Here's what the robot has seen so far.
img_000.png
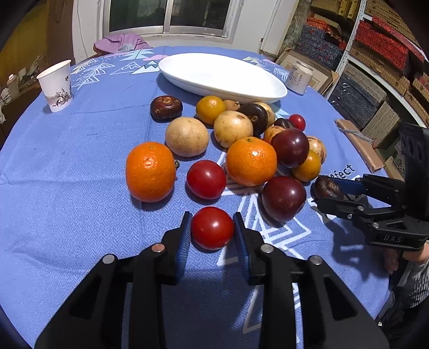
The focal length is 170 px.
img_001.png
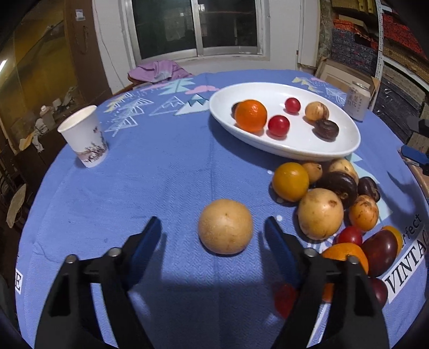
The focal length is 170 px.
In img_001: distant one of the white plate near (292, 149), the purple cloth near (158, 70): the purple cloth
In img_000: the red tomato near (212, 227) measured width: 29 millimeters
